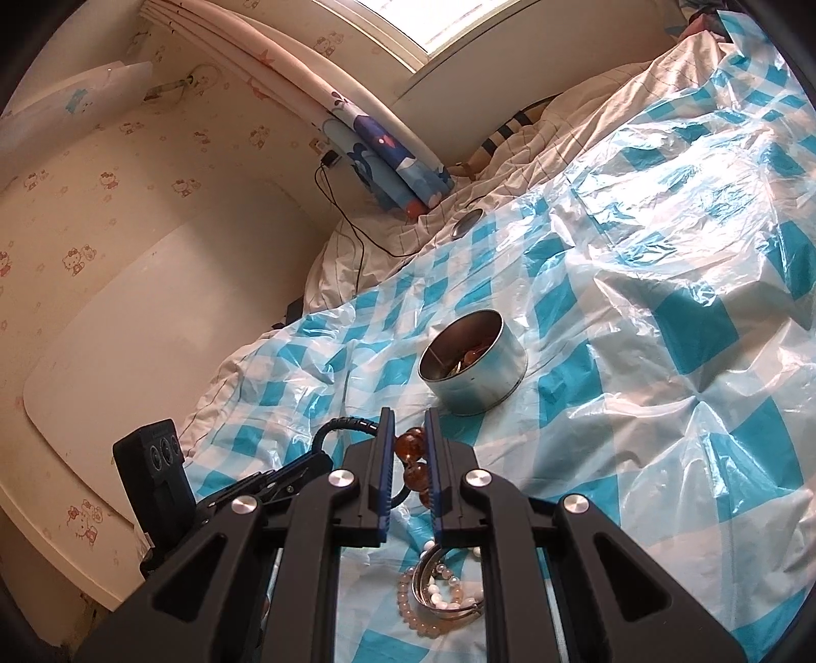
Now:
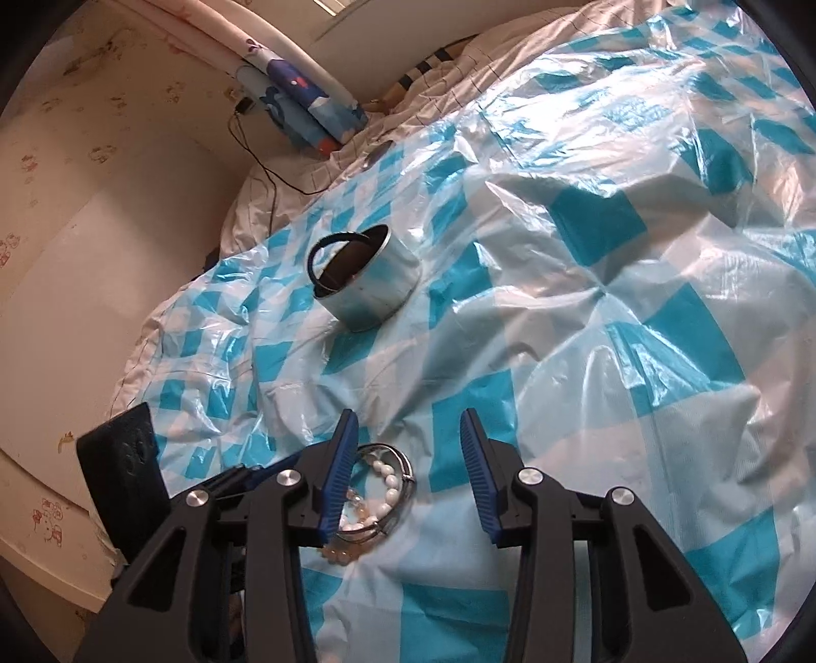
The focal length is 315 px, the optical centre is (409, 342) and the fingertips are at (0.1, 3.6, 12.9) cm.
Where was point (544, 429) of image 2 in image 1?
[644, 532]
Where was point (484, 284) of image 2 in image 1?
[595, 389]
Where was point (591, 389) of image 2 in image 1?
[685, 499]
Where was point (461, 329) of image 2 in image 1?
[574, 434]
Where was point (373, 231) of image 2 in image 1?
[482, 316]
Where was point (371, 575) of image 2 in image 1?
[465, 650]
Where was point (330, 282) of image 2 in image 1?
[435, 363]
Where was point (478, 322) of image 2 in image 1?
[590, 428]
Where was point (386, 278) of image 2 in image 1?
[497, 368]
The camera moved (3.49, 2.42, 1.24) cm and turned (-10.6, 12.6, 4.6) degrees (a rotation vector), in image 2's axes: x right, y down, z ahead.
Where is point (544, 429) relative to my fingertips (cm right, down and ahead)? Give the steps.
In image 1: (644, 532)
Lens distortion: too large to triangulate
Estimated depth ≈ 12.3 cm
Right of the camera ≈ 5.8 cm
Down from the camera ≈ 3.7 cm
From the fingertips = (right, down, depth) - fingertips = (5.8, 3.7, 12.3) - (0.1, 3.6, 12.9) = (5.7, 0.1, -0.6) cm
Between the fingers? no
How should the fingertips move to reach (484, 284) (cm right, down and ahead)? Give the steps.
In image 1: (595, 389)
Lens distortion: too large to triangulate
Estimated depth ≈ 19.6 cm
Right of the camera ≈ 4.8 cm
Down from the camera ≈ -3.7 cm
From the fingertips = (right, down, depth) - fingertips = (4.8, -3.7, 19.6) - (0.1, 3.6, 12.9) = (4.7, -7.3, 6.7) cm
Between the fingers? no
